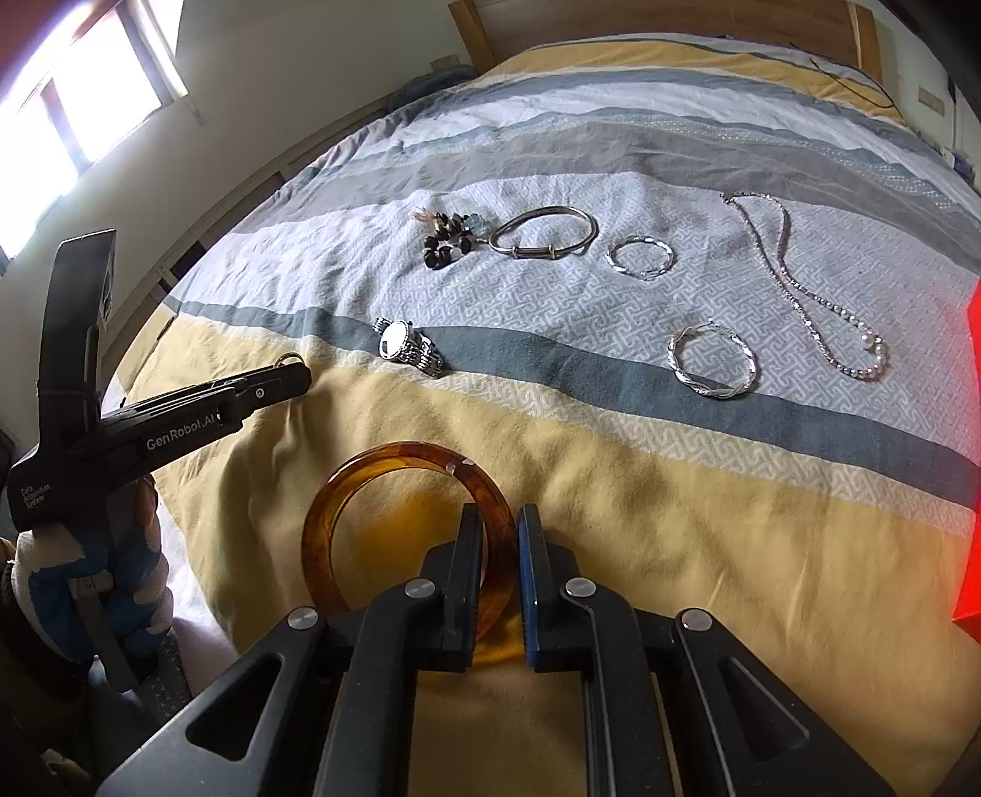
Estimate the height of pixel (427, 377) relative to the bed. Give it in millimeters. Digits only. 0
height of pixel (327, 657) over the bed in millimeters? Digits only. 59
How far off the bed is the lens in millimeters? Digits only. 121
